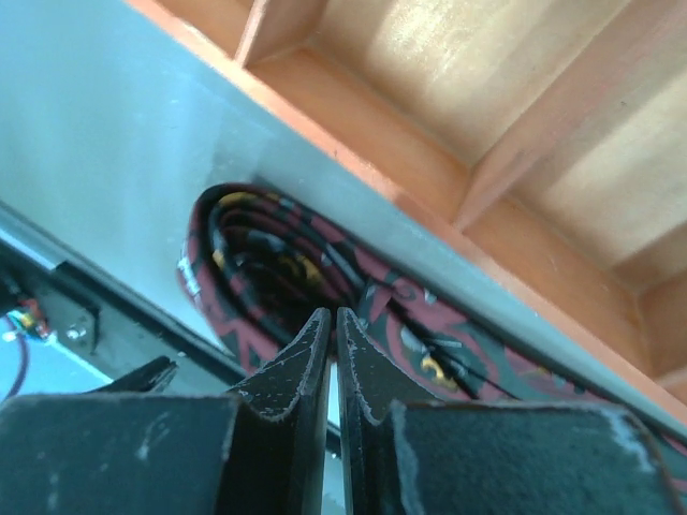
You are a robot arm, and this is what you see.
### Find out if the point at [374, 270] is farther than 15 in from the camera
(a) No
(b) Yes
a

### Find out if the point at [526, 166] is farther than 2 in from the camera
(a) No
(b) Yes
b

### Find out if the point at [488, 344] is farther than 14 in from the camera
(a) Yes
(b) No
b

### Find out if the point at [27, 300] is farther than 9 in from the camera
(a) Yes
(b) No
a

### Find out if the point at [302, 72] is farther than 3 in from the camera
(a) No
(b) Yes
b

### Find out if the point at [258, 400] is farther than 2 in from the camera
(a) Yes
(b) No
a

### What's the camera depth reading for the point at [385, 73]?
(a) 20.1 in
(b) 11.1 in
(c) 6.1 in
c

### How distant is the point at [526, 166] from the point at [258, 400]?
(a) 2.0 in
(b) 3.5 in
b

